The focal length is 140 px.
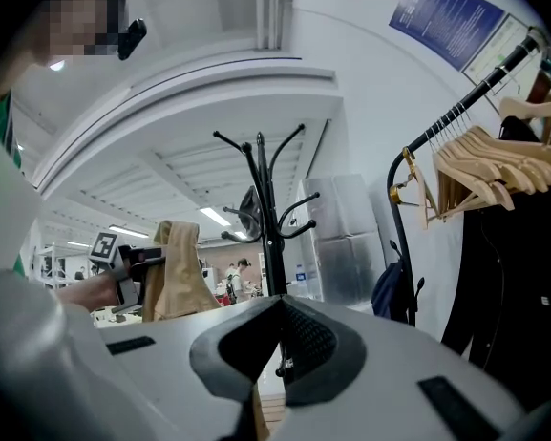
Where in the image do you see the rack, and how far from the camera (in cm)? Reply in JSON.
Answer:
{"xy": [264, 217], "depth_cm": 40.1}

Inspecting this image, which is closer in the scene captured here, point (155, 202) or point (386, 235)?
point (386, 235)

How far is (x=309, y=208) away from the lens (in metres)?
0.674

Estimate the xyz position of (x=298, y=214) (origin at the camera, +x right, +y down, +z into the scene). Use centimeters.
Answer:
(16.0, -4.4, 100.1)

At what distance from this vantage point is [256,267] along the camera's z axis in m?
5.178

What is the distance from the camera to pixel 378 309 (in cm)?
34.8

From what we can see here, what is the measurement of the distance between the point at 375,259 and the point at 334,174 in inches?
34.36

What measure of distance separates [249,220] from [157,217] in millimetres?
3838

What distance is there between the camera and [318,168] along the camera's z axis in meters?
1.581

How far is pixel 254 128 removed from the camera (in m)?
1.380

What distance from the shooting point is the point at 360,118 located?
2.387 ft

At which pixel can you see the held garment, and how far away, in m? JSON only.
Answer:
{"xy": [175, 274], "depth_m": 0.227}

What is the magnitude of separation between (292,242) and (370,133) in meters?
0.891

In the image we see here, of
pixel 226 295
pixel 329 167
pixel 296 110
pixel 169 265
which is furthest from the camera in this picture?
pixel 226 295

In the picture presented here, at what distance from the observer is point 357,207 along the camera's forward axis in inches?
25.93

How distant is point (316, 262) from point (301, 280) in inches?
14.43

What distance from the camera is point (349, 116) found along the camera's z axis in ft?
2.747

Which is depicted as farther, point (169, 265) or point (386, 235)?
point (386, 235)

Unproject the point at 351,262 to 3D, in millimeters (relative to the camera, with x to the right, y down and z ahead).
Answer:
(352, 192, 599)
